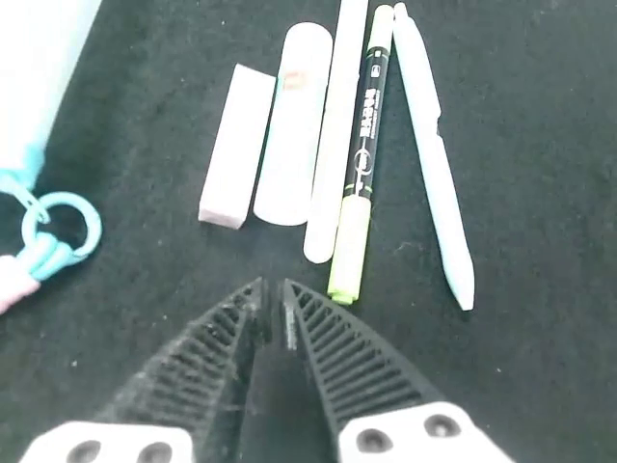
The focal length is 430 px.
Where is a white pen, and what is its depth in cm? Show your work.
Location: (420, 92)
Edge pixels: (419, 159), (445, 154)
Apparent size = √((445 - 419)² + (159 - 154)²) = 26 px
Real size ≈ 1.2 cm
Depth = focal length × real size / apparent size = 430 × 1.2 / 26 = 19.8 cm
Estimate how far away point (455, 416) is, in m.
0.078
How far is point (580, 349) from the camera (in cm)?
18.8
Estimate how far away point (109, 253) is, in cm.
14.9
